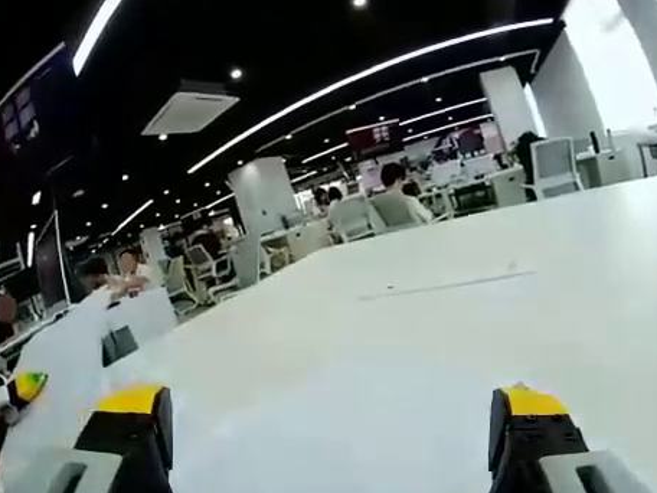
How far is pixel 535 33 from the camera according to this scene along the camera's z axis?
123.25 inches

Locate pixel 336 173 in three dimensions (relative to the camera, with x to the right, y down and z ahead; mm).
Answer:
(137, -1270, 5194)

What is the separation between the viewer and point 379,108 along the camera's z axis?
542.3 centimetres

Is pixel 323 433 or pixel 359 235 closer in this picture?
pixel 323 433

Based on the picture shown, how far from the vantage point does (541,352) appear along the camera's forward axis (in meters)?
0.194

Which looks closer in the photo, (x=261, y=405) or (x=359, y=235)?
(x=261, y=405)

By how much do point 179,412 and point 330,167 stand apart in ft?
17.110

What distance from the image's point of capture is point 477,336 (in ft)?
0.854

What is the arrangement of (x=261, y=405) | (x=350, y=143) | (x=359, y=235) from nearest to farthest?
(x=261, y=405) < (x=350, y=143) < (x=359, y=235)

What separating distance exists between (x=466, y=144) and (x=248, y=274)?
16.157 ft

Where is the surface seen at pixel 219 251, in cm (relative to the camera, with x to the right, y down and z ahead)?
(-166.1, 7.0, 443.9)

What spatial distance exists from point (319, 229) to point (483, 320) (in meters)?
3.637

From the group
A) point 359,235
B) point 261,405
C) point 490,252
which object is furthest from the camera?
point 359,235

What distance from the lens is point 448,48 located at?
374.2 centimetres

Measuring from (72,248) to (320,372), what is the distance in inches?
255.93

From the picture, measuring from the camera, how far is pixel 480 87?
4964mm

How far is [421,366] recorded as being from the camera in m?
0.250

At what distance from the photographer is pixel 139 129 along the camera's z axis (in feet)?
10.211

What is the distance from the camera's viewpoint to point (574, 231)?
420mm

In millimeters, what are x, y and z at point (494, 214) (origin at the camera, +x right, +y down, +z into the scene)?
(500, -101, 814)

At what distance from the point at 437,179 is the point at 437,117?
2.787 meters

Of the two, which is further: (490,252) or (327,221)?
(327,221)

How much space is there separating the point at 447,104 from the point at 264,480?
6.343 m
